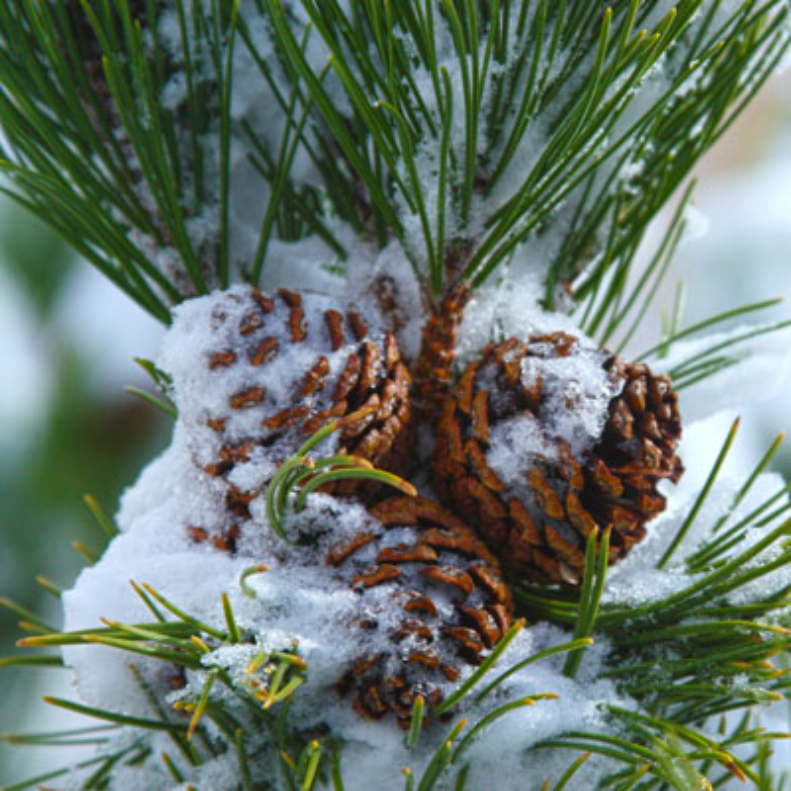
Prompt: How far from the camera would you say the snow-covered pine cone at (285, 390) is? [cm]
Response: 31.5 centimetres.

Prompt: What gripper opening do I need for the snow-covered pine cone at (285, 390)? [cm]
Response: 4.5 centimetres.

